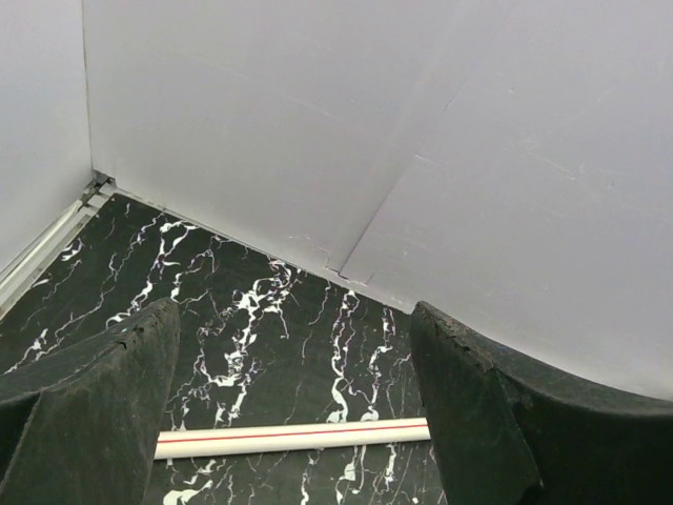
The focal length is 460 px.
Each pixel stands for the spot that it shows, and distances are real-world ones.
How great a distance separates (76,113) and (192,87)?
166 mm

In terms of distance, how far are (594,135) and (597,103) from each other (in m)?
0.034

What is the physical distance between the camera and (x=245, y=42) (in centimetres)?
47.7

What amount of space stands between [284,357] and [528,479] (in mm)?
508

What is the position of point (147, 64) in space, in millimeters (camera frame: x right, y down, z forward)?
(-221, -220, 515)

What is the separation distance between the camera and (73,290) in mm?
515

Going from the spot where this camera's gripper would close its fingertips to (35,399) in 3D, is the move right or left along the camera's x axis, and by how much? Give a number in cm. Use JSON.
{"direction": "left", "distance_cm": 3.2}

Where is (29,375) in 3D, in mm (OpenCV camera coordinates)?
(-58, 23, 80)

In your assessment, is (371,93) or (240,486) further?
(371,93)

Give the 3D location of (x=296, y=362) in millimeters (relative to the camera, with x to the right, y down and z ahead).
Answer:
(-52, 137, 564)

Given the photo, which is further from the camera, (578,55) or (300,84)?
(300,84)

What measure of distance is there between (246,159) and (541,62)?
34.1 centimetres

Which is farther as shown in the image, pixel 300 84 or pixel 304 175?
pixel 304 175

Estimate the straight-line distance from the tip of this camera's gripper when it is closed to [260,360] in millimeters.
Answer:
423

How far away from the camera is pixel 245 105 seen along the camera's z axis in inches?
20.76

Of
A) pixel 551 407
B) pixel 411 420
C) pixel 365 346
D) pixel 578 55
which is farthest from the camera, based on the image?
pixel 365 346

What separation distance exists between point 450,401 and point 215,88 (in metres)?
0.498

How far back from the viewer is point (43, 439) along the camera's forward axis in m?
0.067

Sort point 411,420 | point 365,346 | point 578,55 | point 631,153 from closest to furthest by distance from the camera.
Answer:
point 578,55 < point 631,153 < point 411,420 < point 365,346

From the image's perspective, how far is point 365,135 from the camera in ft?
1.721

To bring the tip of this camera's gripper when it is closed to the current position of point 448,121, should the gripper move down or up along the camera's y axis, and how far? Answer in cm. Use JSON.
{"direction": "up", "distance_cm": 15.9}

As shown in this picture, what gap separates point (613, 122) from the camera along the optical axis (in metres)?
0.467

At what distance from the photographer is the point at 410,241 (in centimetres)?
61.8

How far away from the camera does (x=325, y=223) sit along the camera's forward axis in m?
0.625

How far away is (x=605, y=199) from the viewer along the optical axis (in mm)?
527

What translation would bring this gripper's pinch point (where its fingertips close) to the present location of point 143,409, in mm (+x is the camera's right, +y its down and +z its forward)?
(-34, 21, -38)

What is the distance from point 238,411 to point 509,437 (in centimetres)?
46.3
